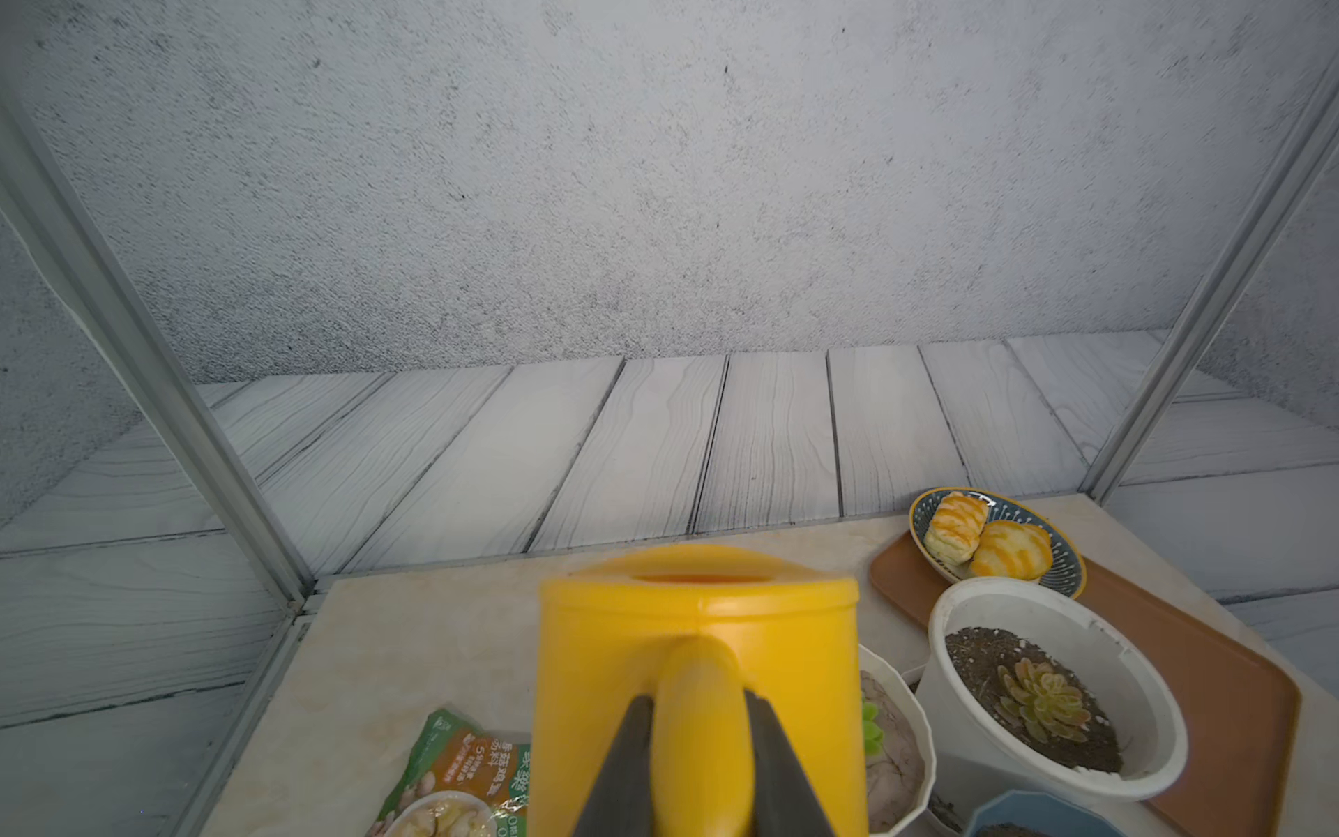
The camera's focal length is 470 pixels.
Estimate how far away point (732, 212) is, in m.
0.47
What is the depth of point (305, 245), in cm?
41.2
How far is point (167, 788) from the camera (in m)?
0.43
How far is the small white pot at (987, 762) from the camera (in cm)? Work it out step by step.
Physical size ≈ 16.8 cm
Edge pixels: (1037, 585), (1060, 796)
Size in pixels = √((1060 - 1037)² + (796 - 585)²) = 212 px
Depth = focal length · physical size / size in pixels = 470 · 16.8 / 212 = 37.2 cm
